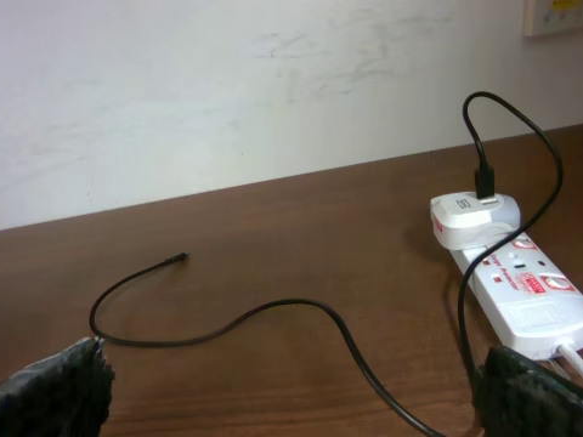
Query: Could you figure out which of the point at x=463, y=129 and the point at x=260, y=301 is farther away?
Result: the point at x=463, y=129
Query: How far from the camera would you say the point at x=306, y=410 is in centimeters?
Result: 27.1 centimeters
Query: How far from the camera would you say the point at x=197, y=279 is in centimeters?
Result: 43.3 centimeters
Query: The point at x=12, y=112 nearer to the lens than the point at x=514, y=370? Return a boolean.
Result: false
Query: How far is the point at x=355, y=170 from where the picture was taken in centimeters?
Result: 60.0 centimeters
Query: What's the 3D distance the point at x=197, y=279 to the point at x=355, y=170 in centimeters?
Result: 29.6 centimeters
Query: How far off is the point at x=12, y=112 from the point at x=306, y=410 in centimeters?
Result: 59.5 centimeters
